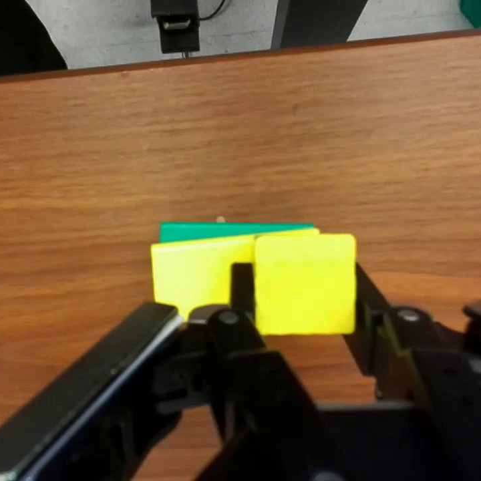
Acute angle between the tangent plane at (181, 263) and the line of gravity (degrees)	84
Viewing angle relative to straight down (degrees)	1
